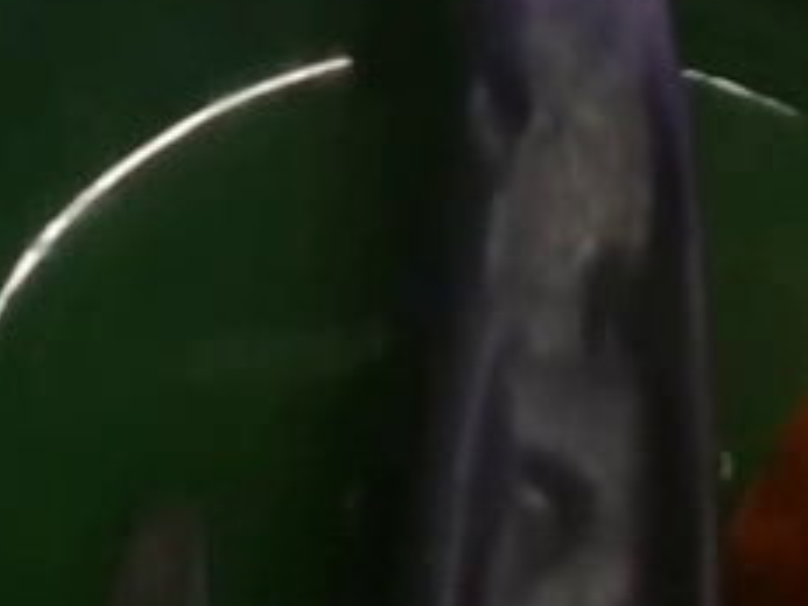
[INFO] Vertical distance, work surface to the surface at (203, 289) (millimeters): 0
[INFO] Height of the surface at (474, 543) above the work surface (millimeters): 39
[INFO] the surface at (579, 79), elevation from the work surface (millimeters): 42
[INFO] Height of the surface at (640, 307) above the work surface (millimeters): 40
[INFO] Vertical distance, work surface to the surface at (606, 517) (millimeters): 39
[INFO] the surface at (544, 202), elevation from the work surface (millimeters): 40
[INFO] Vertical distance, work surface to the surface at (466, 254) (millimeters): 38
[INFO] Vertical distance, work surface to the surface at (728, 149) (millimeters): 0
